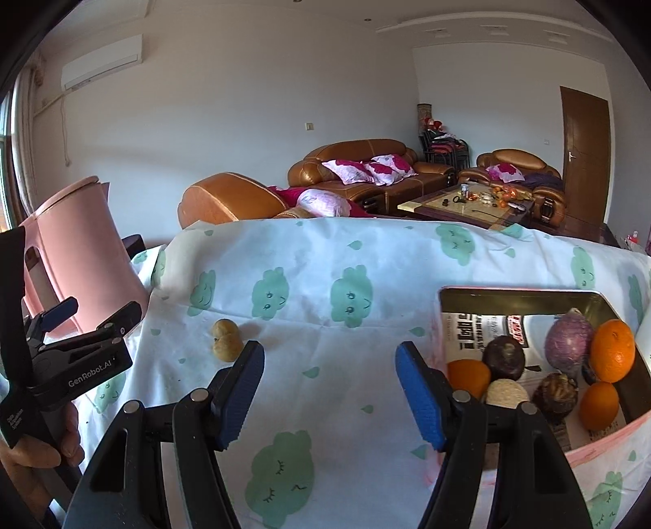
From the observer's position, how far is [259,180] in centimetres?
233.6

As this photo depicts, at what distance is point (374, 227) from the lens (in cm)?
27.3

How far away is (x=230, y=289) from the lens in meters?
0.286

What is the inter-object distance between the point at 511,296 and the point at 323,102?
10.211ft

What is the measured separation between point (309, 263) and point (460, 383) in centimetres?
19.9

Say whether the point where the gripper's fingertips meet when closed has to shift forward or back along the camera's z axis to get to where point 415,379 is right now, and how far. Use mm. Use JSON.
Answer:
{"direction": "back", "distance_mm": 43}

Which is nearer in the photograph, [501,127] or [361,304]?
[361,304]

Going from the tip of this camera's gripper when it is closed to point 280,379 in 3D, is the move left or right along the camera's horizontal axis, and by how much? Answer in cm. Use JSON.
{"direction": "left", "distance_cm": 4.0}

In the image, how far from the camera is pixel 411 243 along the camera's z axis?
0.249 m

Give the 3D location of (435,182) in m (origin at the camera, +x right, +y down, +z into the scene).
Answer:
(1.312, -1.200, 2.700)

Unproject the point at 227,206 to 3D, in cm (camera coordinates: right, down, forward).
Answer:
(-47.1, -34.3, 106.7)

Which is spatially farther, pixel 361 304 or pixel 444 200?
pixel 444 200

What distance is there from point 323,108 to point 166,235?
2.238 m

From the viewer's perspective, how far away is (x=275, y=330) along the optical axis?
239 millimetres

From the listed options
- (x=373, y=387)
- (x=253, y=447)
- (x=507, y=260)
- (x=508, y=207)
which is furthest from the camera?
(x=508, y=207)

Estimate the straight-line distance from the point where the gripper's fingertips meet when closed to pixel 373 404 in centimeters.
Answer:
6.8

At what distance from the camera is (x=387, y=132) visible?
3.224 m

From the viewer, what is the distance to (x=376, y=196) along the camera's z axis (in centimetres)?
209.2

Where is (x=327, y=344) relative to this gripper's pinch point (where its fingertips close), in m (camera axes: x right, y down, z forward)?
(-0.002, 0.020, 0.088)

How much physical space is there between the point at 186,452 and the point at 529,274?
11.60 inches

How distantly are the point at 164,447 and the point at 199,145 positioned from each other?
7.840 feet

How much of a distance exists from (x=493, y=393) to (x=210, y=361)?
0.765 feet

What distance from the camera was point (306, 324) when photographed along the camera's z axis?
0.243 m

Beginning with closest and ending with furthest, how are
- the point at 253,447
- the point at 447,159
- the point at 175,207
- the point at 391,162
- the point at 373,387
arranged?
the point at 253,447
the point at 373,387
the point at 175,207
the point at 391,162
the point at 447,159

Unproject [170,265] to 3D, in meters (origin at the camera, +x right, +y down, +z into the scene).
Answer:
(-0.234, -0.022, 0.318)

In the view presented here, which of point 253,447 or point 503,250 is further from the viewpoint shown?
point 503,250

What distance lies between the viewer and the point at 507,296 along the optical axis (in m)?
0.180
